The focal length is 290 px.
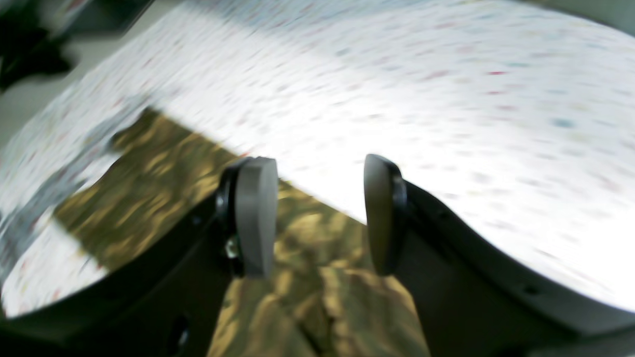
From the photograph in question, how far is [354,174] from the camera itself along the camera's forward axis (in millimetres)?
343

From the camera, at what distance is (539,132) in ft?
1.06

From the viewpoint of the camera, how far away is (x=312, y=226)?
313 millimetres

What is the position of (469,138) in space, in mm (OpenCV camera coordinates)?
(181, -47, 339)

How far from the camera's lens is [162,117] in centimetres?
46.5

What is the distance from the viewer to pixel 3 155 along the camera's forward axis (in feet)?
1.58

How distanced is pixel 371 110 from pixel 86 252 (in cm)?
40.7

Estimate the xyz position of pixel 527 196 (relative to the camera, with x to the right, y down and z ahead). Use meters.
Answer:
(0.214, 0.018, 0.288)

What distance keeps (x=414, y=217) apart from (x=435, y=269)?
0.02 metres

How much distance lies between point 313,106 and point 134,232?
291mm

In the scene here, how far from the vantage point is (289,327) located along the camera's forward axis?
0.860ft

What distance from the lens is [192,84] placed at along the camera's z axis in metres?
0.50

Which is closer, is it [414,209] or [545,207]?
[414,209]

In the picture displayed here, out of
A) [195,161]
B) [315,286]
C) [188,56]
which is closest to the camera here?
[315,286]

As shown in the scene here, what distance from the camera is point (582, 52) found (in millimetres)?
367

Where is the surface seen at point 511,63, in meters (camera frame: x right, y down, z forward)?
(0.265, -0.157, 0.387)

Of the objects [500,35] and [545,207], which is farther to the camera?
[500,35]

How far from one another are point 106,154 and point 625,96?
69.4 centimetres

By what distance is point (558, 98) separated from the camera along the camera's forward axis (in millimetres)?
343

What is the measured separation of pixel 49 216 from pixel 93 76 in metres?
0.34

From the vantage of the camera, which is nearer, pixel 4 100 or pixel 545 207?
pixel 545 207

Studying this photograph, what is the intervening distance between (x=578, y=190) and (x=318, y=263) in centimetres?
26.9

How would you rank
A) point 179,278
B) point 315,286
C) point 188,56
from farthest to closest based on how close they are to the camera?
point 188,56
point 315,286
point 179,278
